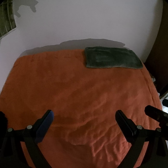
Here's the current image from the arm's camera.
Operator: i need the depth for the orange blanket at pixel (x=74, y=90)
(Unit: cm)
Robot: approximately 48.2cm
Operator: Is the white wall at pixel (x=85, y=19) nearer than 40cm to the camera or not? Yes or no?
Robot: no
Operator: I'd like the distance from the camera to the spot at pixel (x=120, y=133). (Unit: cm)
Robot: approximately 33.0cm
